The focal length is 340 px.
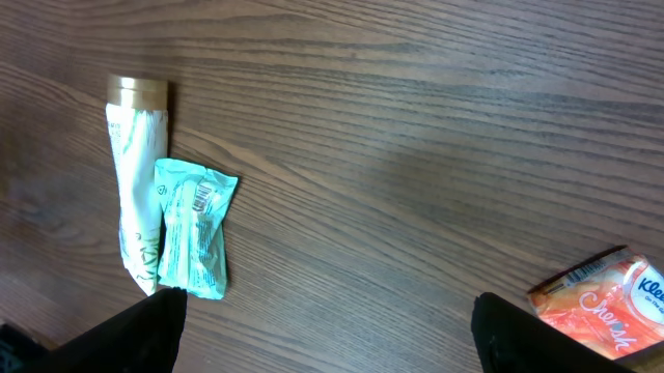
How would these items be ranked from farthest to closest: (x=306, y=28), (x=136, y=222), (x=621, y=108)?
(x=136, y=222) → (x=306, y=28) → (x=621, y=108)

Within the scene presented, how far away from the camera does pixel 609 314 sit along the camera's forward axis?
210 millimetres

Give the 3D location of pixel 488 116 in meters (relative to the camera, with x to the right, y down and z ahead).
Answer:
(0.114, -0.049, 0.239)

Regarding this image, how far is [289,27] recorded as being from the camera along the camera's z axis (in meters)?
0.272

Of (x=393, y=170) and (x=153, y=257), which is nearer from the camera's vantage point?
(x=393, y=170)

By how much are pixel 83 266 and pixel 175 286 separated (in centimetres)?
17.0

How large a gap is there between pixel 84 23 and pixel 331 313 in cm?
37.7

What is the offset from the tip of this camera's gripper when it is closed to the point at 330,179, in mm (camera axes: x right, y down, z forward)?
(1, -39, 190)

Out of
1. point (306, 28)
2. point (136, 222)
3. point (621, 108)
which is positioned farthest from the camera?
point (136, 222)

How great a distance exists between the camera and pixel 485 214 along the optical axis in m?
0.252

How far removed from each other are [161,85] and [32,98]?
0.208 m

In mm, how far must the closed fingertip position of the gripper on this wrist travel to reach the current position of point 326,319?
236

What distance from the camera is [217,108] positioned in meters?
0.307

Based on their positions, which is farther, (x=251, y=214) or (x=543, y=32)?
(x=251, y=214)

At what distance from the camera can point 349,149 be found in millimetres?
276

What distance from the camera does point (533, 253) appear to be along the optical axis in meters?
0.246

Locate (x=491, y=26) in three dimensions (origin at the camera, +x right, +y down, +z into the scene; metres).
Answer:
(0.111, -0.109, 0.229)

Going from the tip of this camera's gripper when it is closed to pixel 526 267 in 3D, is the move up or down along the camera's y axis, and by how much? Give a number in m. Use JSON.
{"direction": "down", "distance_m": 0.027}

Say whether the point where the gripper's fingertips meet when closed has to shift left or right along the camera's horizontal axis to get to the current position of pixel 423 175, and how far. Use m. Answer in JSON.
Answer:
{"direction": "right", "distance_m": 0.074}

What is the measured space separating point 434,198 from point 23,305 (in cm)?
56.3

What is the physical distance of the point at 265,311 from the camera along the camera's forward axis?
333mm

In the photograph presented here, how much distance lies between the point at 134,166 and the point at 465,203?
279mm

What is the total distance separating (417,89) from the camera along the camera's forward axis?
0.251m

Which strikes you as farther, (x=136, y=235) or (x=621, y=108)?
(x=136, y=235)

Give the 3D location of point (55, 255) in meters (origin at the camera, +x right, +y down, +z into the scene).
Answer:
(-0.344, 0.089, 0.419)

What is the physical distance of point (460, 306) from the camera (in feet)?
0.889

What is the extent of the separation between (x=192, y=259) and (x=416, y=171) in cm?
21.4
